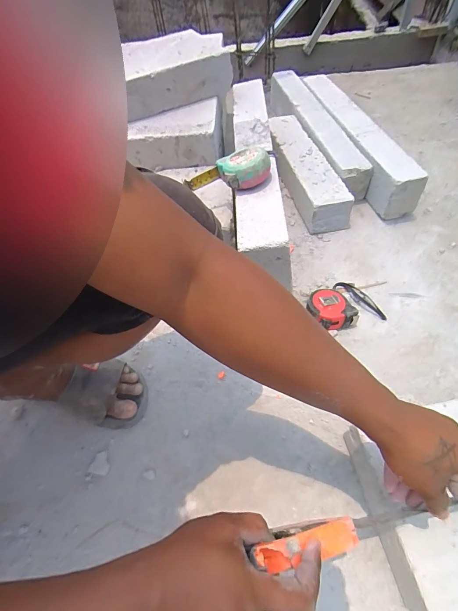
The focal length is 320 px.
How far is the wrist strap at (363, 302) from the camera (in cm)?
63.8
